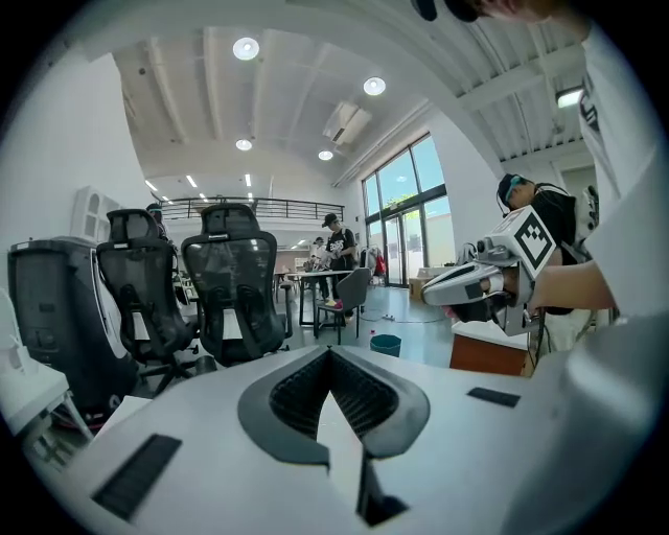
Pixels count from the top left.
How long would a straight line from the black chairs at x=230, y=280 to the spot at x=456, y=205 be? 3.92 meters.
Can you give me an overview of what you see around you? I'm in a bright, white, high-ceilinged room with tall windows and a railing along an upper level. Office chairs stand on the left, and a few people are around, including one in a cap standing by a table further back. Someone's arm on the right is wearing a device with a black-and-white square marker.
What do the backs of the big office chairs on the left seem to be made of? They seem to be made of dark mesh.
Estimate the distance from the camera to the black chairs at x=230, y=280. 0.73 meters.
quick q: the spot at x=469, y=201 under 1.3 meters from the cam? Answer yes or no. No.
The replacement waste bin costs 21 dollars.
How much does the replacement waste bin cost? The replacement waste bin costs 21 dollars.
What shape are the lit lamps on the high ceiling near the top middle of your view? They are round.
